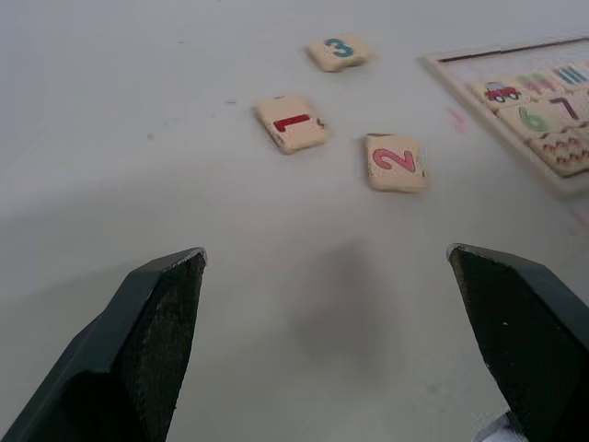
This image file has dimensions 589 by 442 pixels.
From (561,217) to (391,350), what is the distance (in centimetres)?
12.4

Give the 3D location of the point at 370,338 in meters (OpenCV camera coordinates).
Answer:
(0.027, 0.043, 0.132)

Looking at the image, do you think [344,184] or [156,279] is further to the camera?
[344,184]

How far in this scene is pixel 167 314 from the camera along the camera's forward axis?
0.241 ft

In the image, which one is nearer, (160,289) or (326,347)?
(160,289)

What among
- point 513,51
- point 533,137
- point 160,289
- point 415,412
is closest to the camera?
point 160,289

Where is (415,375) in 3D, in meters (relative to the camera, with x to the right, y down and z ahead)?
(0.042, 0.054, 0.127)

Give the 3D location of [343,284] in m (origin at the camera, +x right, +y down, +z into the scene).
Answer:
(0.019, 0.025, 0.143)

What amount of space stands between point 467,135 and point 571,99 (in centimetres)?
9.3

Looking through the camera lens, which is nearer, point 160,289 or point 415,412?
point 160,289

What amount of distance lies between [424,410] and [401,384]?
11 millimetres

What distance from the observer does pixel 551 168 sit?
7.91 inches

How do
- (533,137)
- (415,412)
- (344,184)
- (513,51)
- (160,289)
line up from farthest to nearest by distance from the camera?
1. (513,51)
2. (533,137)
3. (344,184)
4. (415,412)
5. (160,289)

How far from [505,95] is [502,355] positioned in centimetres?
21.1

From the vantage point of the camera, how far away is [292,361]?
0.401 feet

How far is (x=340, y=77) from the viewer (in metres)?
0.227

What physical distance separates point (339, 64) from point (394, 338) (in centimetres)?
17.4

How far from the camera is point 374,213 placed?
0.168m

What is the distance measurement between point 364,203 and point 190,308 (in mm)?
105

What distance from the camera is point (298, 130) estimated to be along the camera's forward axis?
0.631 ft

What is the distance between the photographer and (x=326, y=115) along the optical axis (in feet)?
0.669

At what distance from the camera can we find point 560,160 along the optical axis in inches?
8.03

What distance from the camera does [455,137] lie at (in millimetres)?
209
